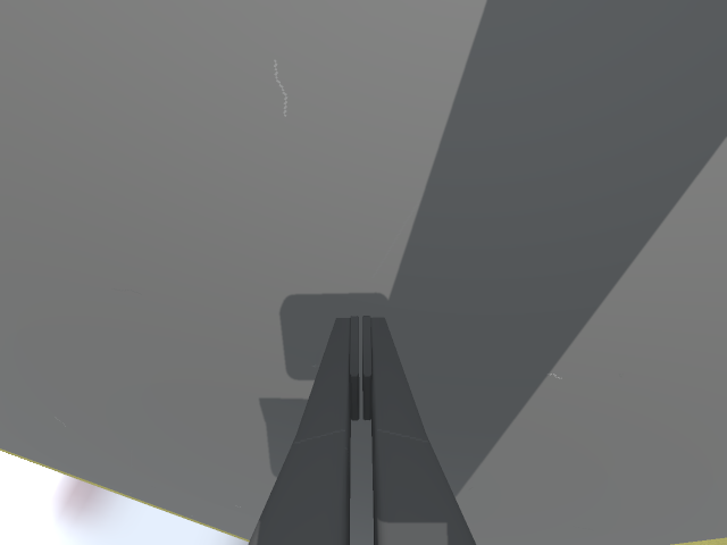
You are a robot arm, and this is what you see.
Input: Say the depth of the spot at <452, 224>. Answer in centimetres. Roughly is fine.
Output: 19
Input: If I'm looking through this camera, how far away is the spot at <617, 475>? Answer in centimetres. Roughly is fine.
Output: 32
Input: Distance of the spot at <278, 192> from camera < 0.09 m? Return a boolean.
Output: false
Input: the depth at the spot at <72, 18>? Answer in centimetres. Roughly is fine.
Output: 16
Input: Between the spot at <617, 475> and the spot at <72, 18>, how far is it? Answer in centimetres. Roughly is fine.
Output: 38
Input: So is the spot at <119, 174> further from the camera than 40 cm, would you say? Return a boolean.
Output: false
